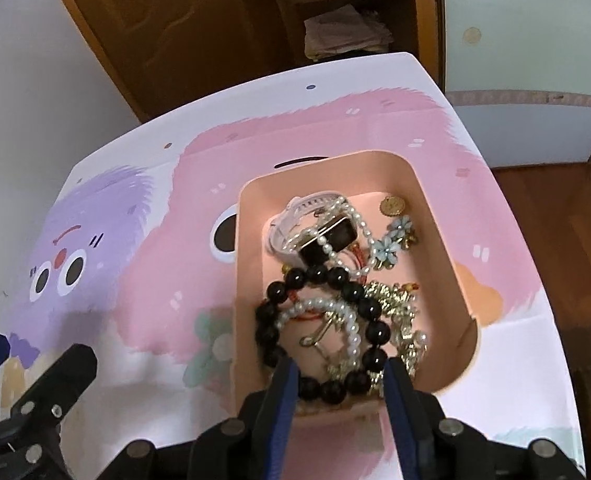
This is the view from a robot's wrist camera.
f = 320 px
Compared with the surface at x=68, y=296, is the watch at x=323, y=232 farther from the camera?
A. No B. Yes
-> A
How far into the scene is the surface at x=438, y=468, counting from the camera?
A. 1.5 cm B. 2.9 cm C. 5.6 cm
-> C
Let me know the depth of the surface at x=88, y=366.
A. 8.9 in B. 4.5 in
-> B
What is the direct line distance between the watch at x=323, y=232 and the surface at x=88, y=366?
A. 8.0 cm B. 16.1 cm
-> B
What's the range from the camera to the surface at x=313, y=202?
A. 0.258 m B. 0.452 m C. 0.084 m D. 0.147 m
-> A
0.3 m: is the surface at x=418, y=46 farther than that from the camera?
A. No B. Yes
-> B
